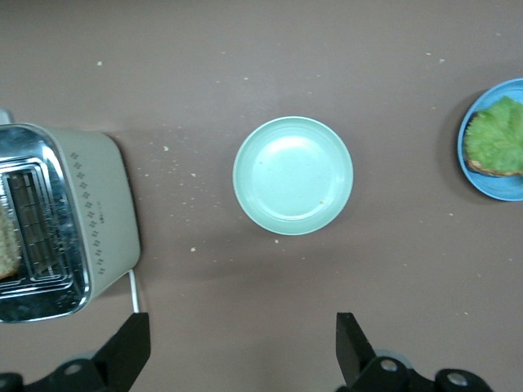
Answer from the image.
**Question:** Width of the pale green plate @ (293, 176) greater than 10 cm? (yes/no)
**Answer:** Yes

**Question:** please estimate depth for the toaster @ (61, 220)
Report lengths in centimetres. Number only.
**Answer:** 38.2

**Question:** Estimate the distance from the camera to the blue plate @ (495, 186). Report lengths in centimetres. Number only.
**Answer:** 53.7

